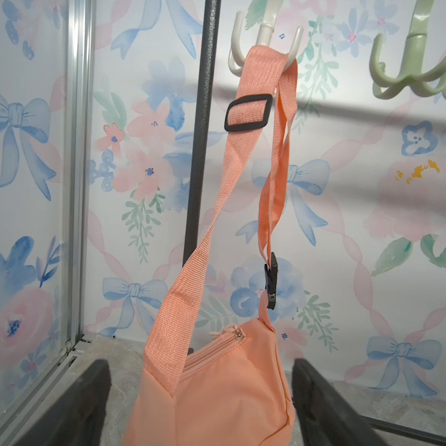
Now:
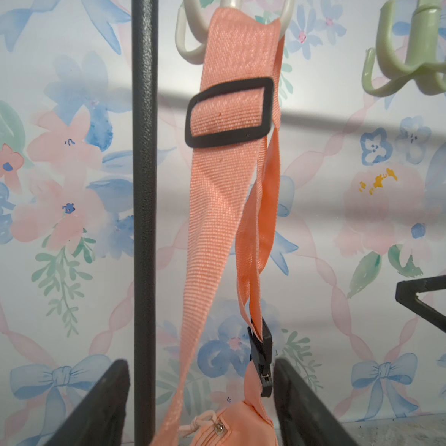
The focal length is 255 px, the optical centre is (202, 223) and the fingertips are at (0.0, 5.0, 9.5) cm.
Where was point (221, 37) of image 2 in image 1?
[250, 66]
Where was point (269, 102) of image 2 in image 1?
[268, 108]
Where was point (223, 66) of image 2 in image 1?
[249, 85]
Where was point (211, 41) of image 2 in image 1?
[244, 69]
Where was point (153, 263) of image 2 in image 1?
[198, 214]
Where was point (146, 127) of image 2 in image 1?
[203, 116]
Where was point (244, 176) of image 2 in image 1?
[251, 149]
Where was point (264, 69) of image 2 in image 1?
[270, 88]
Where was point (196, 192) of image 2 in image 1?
[226, 158]
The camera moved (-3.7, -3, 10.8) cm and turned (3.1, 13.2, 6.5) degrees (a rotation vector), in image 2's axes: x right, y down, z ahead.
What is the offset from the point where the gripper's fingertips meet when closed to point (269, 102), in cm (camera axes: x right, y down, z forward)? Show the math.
In image 1: (268, 108)
Lens distortion: small
Without the rotation = (268, 108) rotated by (-3.1, -13.2, -6.5) degrees = (195, 124)
Shift in x = 195 − 269 = -74 px
Pixels from centre = 195 − 202 = -7 px
Depth = (focal length × move right − pixels from centre × move ahead) / shift = (255 × (-3.7) − (-7) × 10.8) / (-74) = (-943.5 − (-75.6)) / (-74) = -867.9 / (-74) = 11.7 cm
Right of the camera ≈ 3.1 cm
Down from the camera ≈ -5.2 cm
From the fingertips = (right, down, depth) − fingertips = (3.1, -5.2, 11.7) − (0.0, 5.0, 9.5) = (3.1, -10.2, 2.2) cm
Between the fingers? no
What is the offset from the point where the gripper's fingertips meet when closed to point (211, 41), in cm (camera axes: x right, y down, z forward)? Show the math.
In image 1: (244, 69)
Lens distortion: small, but non-square pixels can throw off triangulation
Depth ≈ 12.9 cm
Right of the camera ≈ 0.5 cm
Down from the camera ≈ -8.6 cm
From the fingertips = (right, down, depth) − fingertips = (0.5, -8.6, 12.9) − (0.0, 5.0, 9.5) = (0.5, -13.6, 3.4) cm
Between the fingers? no
